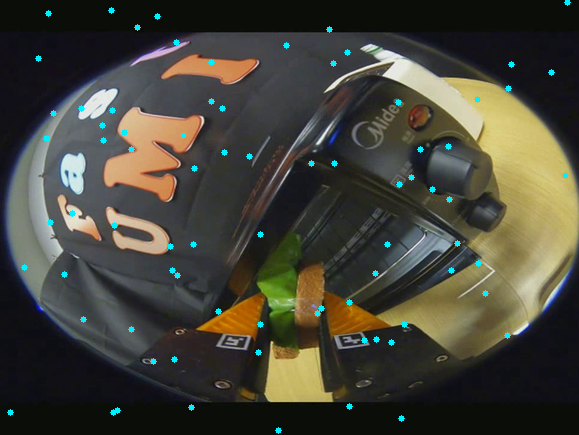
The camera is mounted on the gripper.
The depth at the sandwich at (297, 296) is 10.1 centimeters.
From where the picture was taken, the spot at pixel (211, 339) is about 6.5 centimeters away.
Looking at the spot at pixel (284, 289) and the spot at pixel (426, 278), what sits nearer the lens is the spot at pixel (284, 289).
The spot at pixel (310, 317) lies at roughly 9.7 centimeters from the camera.
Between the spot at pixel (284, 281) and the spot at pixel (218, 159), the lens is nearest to the spot at pixel (284, 281).
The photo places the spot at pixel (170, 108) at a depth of 36.4 centimeters.
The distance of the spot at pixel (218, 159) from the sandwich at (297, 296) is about 50.5 centimeters.
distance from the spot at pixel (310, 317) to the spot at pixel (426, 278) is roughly 11.6 centimeters
